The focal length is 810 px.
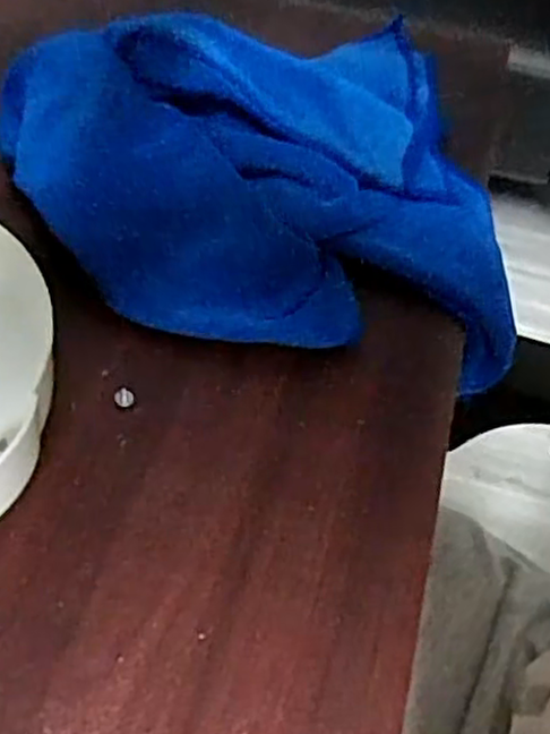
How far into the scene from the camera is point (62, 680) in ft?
0.81

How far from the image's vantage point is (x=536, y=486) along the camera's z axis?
123.5 cm

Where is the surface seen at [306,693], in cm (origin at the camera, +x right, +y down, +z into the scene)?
(1.0, 10.1, 25.2)

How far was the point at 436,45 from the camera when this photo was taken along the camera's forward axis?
1.16 metres

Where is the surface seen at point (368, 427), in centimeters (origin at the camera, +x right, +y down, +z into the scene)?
(3.6, 2.3, 31.7)

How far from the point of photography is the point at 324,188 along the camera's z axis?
1.210 ft

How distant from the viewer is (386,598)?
274 mm

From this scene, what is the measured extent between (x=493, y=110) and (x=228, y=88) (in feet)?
3.39

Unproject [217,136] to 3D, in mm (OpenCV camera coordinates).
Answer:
(-26, -103, 359)

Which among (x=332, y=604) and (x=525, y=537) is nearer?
(x=332, y=604)

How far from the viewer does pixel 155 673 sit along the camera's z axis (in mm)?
251

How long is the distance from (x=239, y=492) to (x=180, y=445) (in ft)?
0.10

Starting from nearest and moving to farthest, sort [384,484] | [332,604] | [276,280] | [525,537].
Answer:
[332,604], [384,484], [276,280], [525,537]

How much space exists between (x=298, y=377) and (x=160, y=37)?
176mm

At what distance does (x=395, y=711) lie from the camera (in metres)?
0.25

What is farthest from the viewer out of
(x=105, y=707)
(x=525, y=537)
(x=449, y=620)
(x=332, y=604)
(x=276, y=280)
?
(x=525, y=537)

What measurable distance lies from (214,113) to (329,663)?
9.32 inches

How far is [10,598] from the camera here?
0.847ft

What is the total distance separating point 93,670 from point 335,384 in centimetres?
14.0

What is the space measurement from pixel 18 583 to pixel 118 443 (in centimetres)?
6.2

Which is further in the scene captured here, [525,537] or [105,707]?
[525,537]

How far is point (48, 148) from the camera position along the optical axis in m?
0.35
